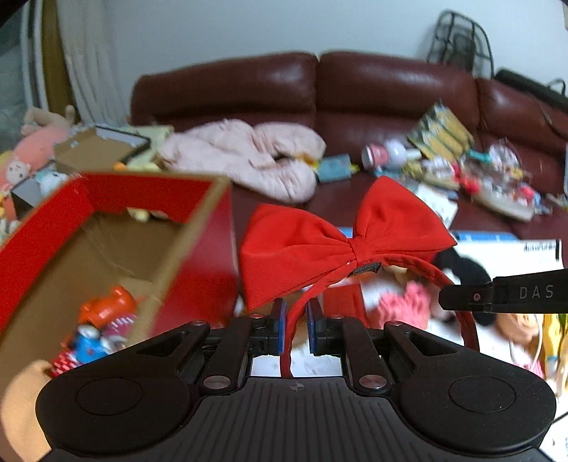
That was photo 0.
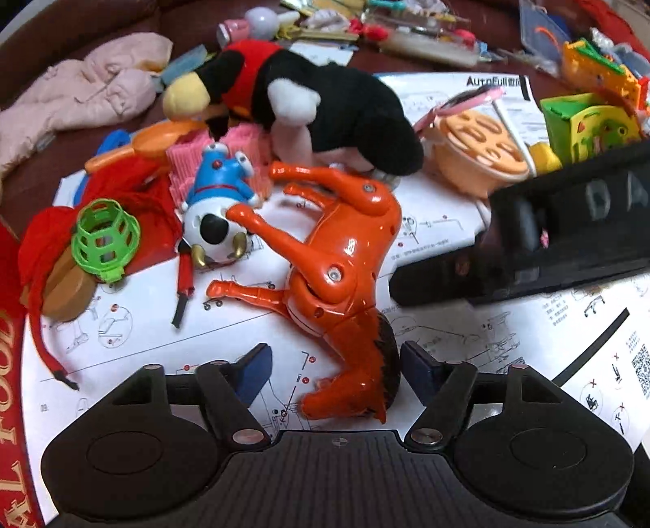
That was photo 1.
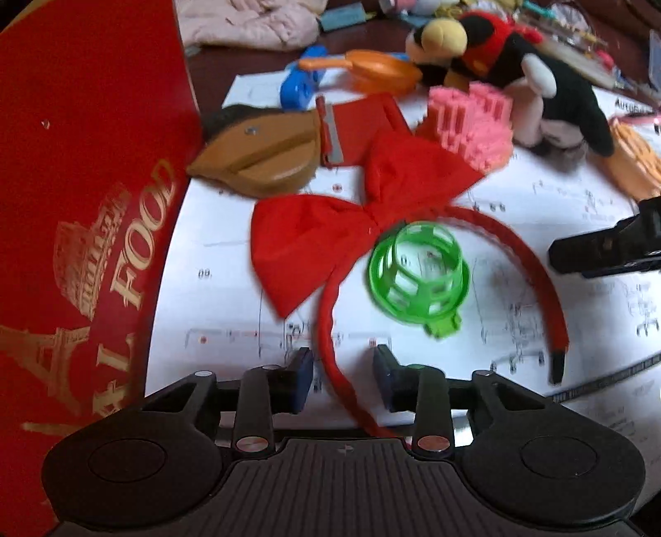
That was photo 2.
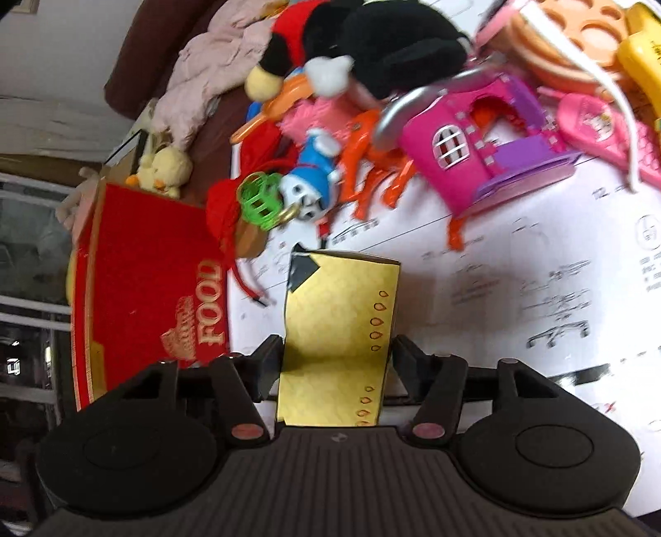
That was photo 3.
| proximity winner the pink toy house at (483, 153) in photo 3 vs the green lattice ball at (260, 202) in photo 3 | the pink toy house |
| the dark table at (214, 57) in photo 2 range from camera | 18.0 inches |
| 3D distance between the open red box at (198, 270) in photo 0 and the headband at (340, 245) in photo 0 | 5.3 inches |
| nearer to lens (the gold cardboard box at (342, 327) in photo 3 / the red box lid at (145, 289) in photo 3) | the gold cardboard box |
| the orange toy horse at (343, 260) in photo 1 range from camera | 6.2 inches |
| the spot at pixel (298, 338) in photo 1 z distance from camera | 7.4 inches |
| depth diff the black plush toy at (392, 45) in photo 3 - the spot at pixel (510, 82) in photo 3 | 0.9 inches |
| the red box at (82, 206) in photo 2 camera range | 4.3 inches |
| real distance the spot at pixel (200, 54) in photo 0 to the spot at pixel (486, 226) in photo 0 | 56.0 inches |
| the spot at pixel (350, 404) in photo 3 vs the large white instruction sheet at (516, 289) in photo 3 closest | the spot at pixel (350, 404) in photo 3 |
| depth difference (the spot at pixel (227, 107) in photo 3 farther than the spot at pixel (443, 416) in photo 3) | 22.9 inches |
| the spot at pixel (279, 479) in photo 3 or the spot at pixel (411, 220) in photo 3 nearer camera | the spot at pixel (279, 479) in photo 3 |
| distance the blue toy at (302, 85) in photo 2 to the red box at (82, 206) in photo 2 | 9.3 inches |
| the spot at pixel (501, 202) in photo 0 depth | 25.2 inches |
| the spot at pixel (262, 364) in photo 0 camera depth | 12.8 inches |
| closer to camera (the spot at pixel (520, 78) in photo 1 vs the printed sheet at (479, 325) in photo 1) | the printed sheet at (479, 325) in photo 1 |
